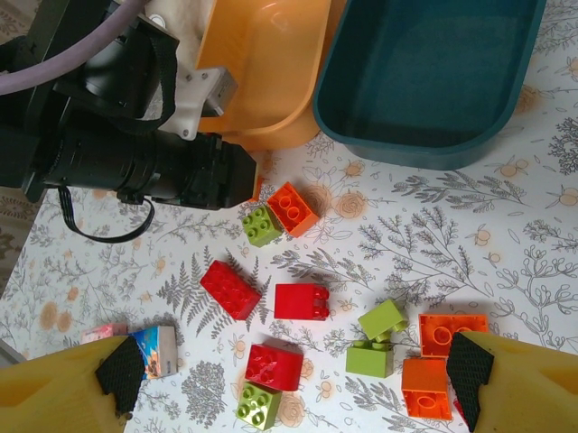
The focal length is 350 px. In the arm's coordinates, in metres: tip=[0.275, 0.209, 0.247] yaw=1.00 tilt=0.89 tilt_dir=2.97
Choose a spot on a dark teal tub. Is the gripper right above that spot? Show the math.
Dark teal tub: at (433, 72)
Where the gripper would land: (418, 346)
Offset right in the picture ≈ 0.051 m
Offset up in the picture ≈ 0.255 m
Picture right, in the arm's axes = (cos(yaw), sin(yaw)) = (cos(1.00), sin(1.00)) = (0.540, 0.841)
Picture up, in the arm's axes = (-sin(yaw), cos(yaw)) = (-0.841, 0.540)
Move = offset right × picture right + offset up × picture up = 0.051 × (0.540, 0.841) + 0.255 × (-0.841, 0.540) = (-0.187, 0.181) m
New position = tip + move = (0.275, 0.209) + (-0.187, 0.181) = (0.088, 0.390) m
Length of the move = √((-0.187)² + 0.181²) = 0.260 m
Lined up (within 0.02 m)? 0.260 ≥ 0.02, so no
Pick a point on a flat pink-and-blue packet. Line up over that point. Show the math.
Flat pink-and-blue packet: at (158, 350)
Where the gripper would land: (418, 346)
Offset right in the picture ≈ -0.261 m
Offset up in the picture ≈ 0.001 m
Picture right, in the arm's axes = (cos(yaw), sin(yaw)) = (cos(1.00), sin(1.00)) = (0.540, 0.841)
Picture up, in the arm's axes = (-sin(yaw), cos(yaw)) = (-0.841, 0.540)
Move = offset right × picture right + offset up × picture up = -0.261 × (0.540, 0.841) + 0.001 × (-0.841, 0.540) = (-0.142, -0.219) m
New position = tip + move = (0.275, 0.209) + (-0.142, -0.219) = (0.133, -0.010) m
Length of the move = √((-0.142)² + (-0.219)²) = 0.261 m
Lined up already (within 0.02 m)? 0.261 ≥ 0.02, so no
